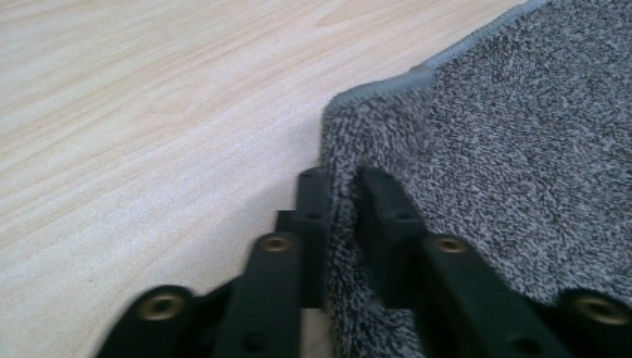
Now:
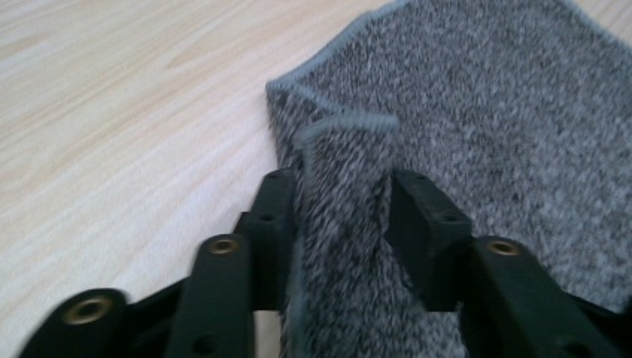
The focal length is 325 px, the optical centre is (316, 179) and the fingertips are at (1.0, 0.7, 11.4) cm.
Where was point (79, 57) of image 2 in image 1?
[232, 2]
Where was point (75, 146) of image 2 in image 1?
[232, 89]
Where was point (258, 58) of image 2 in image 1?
[405, 31]
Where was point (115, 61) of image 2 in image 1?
[266, 12]
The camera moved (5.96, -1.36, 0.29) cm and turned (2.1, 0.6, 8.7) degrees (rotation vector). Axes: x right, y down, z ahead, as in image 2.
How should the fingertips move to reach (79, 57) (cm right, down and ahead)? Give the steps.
Match in image 1: (232, 2)
Lens distortion: small
With the camera's turn undone = (232, 2) rotated by (-2.1, -0.6, -8.7) degrees = (205, 31)
Shift in x = 205 - 79 = 126 px
Pixels from centre = 205 - 316 = -111 px
Depth = (focal length * move right - pixels from centre * move ahead) / shift = (325 * 5.96 - (-111) * 0.29) / 126 = (1937 - (-32.19)) / 126 = 1969.19 / 126 = 15.6 cm
Right of the camera = (x - centre x) * depth / focal length = (79 - 316) * 15.6 / 325 = -11.4 cm
Down from the camera = (y - centre y) * depth / focal length = (57 - 179) * 15.6 / 325 = -5.9 cm
Offset = (right, down, depth) - fingertips = (-11.4, -5.9, 15.6) - (1.0, 0.7, 11.4) = (-12.4, -6.6, 4.2) cm
Between the fingers? no
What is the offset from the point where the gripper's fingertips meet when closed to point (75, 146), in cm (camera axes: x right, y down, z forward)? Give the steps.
Match in image 1: (232, 89)
Lens distortion: small
With the camera's turn undone = (232, 89) rotated by (-2.1, -0.6, -8.7) degrees = (217, 115)
Shift in x = 217 - 75 = 142 px
Pixels from centre = 217 - 316 = -99 px
Depth = (focal length * move right - pixels from centre * move ahead) / shift = (325 * 5.96 - (-99) * 0.29) / 142 = (1937 - (-28.71)) / 142 = 1965.71 / 142 = 13.8 cm
Right of the camera = (x - centre x) * depth / focal length = (75 - 316) * 13.8 / 325 = -10.2 cm
Down from the camera = (y - centre y) * depth / focal length = (146 - 179) * 13.8 / 325 = -1.4 cm
Offset = (right, down, depth) - fingertips = (-10.2, -1.4, 13.8) - (1.0, 0.7, 11.4) = (-11.2, -2.1, 2.4) cm
Between the fingers? no
